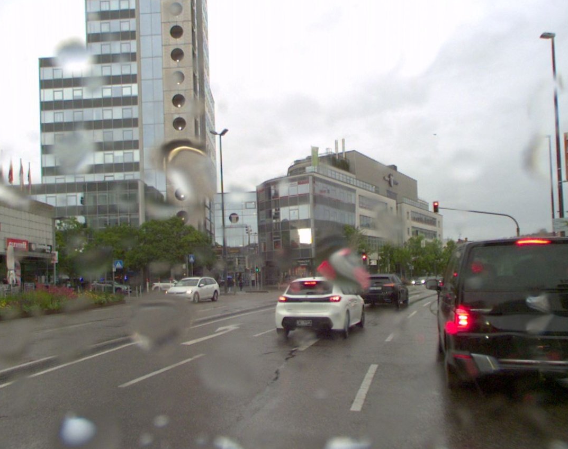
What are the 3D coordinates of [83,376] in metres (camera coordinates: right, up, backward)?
(-3.10, -2.29, -7.46)

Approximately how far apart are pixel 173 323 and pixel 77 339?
4375mm

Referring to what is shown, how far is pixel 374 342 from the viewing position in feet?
36.1

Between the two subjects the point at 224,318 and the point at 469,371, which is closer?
the point at 469,371

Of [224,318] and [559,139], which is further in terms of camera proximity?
[559,139]

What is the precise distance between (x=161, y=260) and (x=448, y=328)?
61.1 m

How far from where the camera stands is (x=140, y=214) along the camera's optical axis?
3001 inches

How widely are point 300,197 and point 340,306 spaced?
65.7 meters

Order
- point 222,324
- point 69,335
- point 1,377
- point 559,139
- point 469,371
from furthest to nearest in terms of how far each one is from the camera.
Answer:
point 559,139, point 222,324, point 69,335, point 1,377, point 469,371

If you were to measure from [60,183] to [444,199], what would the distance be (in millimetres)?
57992

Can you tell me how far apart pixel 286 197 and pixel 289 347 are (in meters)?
67.9

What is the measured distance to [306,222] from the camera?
3007 inches

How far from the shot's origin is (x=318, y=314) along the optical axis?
11529 mm

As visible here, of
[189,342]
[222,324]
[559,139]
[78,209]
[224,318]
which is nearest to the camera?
[189,342]

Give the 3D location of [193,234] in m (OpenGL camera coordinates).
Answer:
(-12.61, -1.36, -68.92)

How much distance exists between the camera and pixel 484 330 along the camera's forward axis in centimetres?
624

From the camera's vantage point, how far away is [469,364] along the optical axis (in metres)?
6.19

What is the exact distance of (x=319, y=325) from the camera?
461 inches

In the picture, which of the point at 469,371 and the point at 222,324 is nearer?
the point at 469,371

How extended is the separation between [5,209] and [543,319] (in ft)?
125

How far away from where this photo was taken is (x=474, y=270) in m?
6.37

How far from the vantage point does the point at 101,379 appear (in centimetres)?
733

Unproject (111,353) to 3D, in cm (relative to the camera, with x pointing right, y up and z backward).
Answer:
(-343, -250, -967)
